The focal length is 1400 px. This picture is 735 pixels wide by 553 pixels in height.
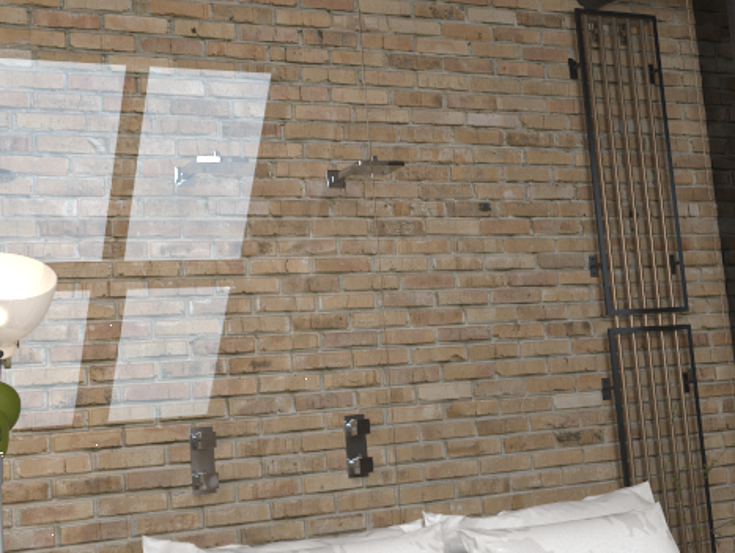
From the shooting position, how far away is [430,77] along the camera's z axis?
15.7 ft

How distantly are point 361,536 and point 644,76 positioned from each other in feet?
6.93

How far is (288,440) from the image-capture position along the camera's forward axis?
438 centimetres

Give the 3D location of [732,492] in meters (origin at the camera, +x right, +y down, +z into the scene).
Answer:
(1.34, 0.80, 5.05)

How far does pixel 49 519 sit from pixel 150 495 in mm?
288

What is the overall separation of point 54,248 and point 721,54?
3601 millimetres

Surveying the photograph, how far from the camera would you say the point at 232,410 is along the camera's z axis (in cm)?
432

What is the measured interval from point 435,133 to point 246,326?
3.14ft

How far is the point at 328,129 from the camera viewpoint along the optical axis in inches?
181

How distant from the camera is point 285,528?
4.34 m

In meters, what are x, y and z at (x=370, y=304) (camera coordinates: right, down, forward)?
(0.01, 0.09, 4.56)

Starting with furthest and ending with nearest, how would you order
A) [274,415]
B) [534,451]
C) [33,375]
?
1. [534,451]
2. [274,415]
3. [33,375]

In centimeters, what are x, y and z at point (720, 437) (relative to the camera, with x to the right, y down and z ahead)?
(130, 60, 507)

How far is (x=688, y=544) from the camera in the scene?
4.94 m

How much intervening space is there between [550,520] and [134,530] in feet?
4.08

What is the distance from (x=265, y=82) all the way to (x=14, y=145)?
0.81 m

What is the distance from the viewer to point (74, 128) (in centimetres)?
425

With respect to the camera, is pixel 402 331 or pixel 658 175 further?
pixel 658 175

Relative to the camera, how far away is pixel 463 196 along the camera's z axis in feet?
15.6

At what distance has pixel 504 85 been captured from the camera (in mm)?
4903

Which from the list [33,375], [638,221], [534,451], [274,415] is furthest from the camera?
[638,221]

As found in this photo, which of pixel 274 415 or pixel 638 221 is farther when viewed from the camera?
pixel 638 221

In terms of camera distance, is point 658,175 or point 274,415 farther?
point 658,175
